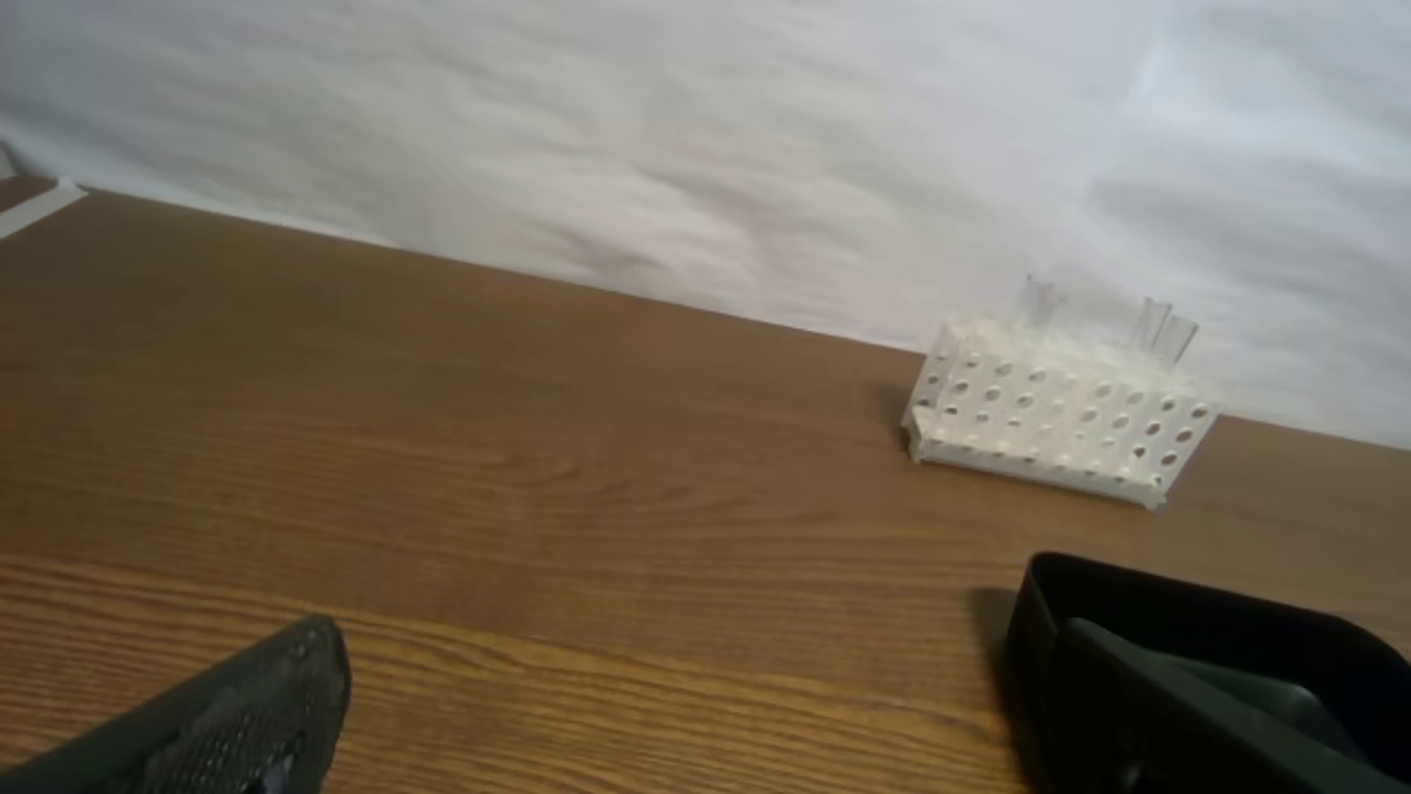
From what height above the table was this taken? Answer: 25.2 centimeters
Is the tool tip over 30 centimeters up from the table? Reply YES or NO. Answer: NO
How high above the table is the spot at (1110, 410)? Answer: 6.5 centimeters
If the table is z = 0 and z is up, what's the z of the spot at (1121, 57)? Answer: 26.2 centimeters
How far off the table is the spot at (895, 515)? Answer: 0.0 centimeters
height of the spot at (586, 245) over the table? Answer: 3.5 centimeters
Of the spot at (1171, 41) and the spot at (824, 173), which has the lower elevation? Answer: the spot at (824, 173)
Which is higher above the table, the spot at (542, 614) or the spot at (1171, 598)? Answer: the spot at (1171, 598)
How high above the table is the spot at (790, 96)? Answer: 18.7 centimeters
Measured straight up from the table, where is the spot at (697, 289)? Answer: 1.6 centimeters
